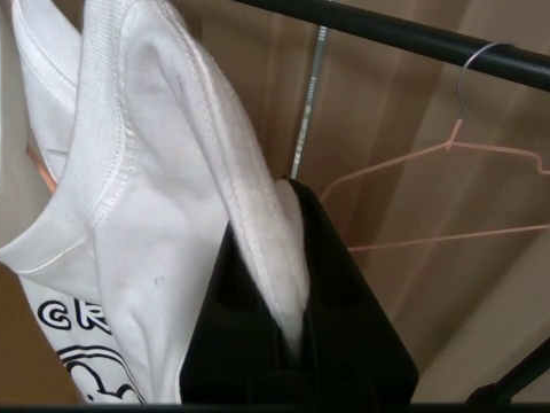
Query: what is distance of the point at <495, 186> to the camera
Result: roughly 542 mm
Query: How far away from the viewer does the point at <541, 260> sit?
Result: roughly 551 mm
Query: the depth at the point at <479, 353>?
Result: roughly 699 mm
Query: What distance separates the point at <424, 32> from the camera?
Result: roughly 334 mm
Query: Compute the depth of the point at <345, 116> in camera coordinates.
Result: roughly 608 mm
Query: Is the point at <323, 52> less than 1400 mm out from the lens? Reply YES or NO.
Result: YES
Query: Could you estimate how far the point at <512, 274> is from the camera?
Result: roughly 588 mm
